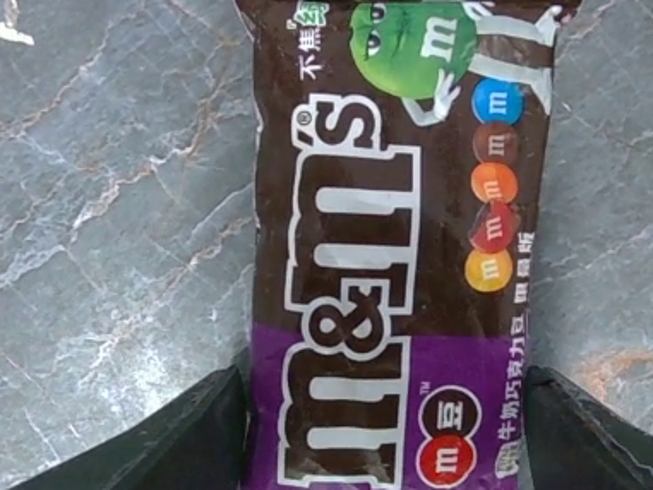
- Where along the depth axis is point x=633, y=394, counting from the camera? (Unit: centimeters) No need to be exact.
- around 15 cm
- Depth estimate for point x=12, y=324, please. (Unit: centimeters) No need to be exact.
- around 16 cm
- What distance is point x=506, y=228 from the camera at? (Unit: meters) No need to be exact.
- around 0.13 m
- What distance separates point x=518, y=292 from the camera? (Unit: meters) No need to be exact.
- around 0.13 m
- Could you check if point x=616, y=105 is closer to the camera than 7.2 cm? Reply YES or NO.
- NO
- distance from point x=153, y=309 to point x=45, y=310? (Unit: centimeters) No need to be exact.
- around 2 cm
